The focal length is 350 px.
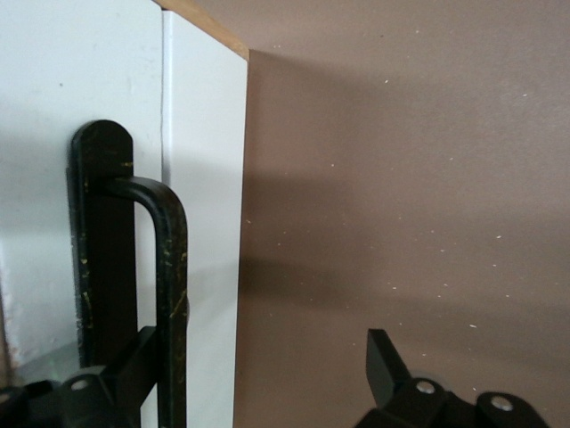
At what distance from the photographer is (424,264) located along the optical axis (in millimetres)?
260

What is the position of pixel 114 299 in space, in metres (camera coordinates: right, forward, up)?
(-0.073, 0.145, -0.034)

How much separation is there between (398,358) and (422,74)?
0.195m

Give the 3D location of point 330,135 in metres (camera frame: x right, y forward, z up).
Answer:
(0.033, 0.261, 0.062)

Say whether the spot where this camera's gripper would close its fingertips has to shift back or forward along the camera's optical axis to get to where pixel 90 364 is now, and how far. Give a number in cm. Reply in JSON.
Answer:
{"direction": "back", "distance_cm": 2.6}

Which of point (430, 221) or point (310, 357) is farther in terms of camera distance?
point (310, 357)

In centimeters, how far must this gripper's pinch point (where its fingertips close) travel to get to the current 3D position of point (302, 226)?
12.9

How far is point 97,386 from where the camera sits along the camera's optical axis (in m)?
0.105

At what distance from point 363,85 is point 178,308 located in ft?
0.656

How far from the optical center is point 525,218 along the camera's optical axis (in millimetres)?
237

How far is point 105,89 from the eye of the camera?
0.442 feet

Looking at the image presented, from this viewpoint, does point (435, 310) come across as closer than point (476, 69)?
No

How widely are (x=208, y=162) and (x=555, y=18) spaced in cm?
23.4

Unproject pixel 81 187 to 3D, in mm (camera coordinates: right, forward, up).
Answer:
(-75, 125, 11)

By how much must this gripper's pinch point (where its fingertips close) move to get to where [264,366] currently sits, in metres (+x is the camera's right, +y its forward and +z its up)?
(-0.011, 0.148, -0.072)

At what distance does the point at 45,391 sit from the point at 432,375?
0.860ft

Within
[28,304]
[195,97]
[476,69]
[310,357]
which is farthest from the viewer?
[310,357]

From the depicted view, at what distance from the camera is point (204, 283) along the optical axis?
235 millimetres

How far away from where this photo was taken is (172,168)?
182 millimetres

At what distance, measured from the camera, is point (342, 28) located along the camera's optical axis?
245 mm

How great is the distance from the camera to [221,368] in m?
0.282

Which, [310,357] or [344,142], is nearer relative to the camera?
[344,142]

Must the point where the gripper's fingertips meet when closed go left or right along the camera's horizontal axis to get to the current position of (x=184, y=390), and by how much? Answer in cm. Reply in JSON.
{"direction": "left", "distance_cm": 3.3}

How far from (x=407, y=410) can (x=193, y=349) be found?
0.554 feet

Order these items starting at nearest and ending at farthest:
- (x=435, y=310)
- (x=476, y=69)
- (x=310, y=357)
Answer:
(x=476, y=69)
(x=435, y=310)
(x=310, y=357)

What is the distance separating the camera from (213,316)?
0.254m

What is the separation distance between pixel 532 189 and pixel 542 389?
0.149 meters
